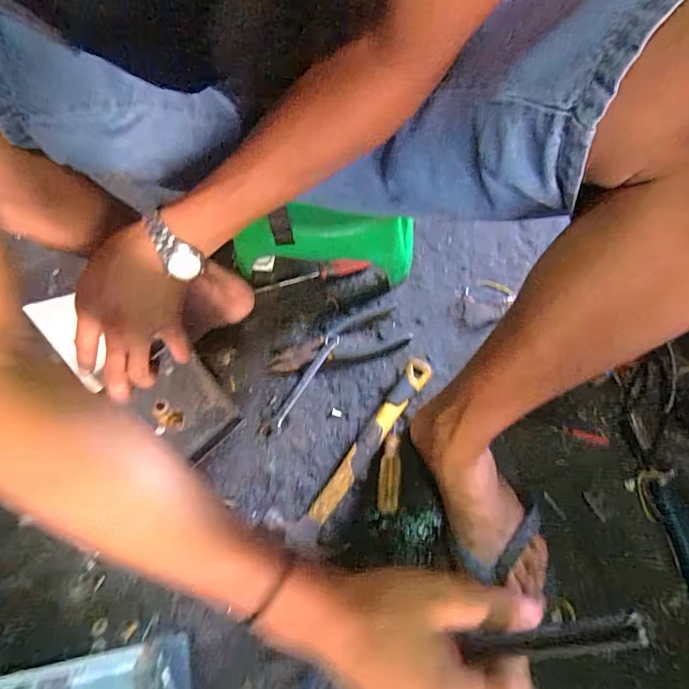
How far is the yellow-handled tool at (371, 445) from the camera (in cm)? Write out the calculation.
Edges: (425, 361), (316, 523)
Real size across the line of sight ~ 24.3 cm
Size in the image = sqrt((425 - 316)**2 + (523 - 361)**2) = 195 px
Focal length ~ 460 px
Distance = focal length * real size / size in the image = 460 * 24.3 / 195 = 57.3 cm
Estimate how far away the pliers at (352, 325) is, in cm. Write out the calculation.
Edges: (268, 370), (395, 308)
Real size across the line of sight ~ 20.2 cm
Size in the image = sqrt((395 - 268)**2 + (370 - 308)**2) = 141 px
Distance = focal length * real size / size in the image = 460 * 20.2 / 141 = 65.9 cm
